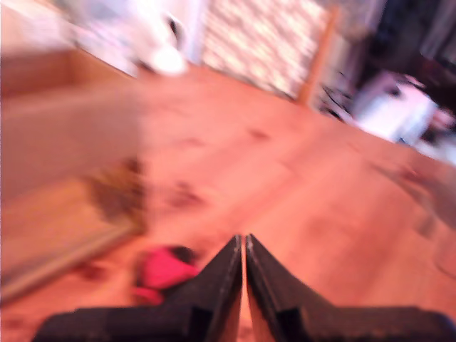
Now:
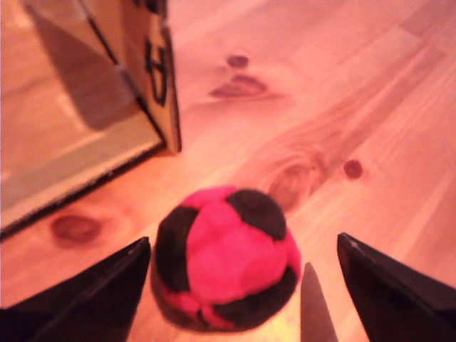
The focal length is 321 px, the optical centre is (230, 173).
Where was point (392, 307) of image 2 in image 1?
on the gripper
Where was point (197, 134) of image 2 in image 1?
[157, 225]
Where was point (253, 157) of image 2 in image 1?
[187, 235]
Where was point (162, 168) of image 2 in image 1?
[136, 243]
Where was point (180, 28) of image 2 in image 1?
[152, 168]
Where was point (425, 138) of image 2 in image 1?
[282, 223]
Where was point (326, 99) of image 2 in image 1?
[231, 204]
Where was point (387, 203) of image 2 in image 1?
hidden
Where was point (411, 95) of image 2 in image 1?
[278, 201]
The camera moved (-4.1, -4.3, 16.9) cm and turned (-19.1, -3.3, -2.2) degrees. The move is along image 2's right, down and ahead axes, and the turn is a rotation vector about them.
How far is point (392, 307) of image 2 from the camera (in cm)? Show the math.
Same point in image 1: it moves with the camera, so can't triangulate
Depth: about 8.9 cm
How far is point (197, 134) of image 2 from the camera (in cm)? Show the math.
Same point in image 1: (157, 225)
Lens distortion: small
Corrected for the turn = (157, 225) rotated by (19.1, 3.3, 2.2) degrees = (176, 115)
Disparity in x = 176 - 197 = -21 px
Pixels from centre = 176 - 230 = -54 px
Depth = (focal length * move right - pixels from centre * move ahead) / disparity = (321 * (-4.1) - (-54) * 16.9) / (-21) = (-1316.1 - (-912.6)) / (-21) = -403.5 / (-21) = 19.2 cm
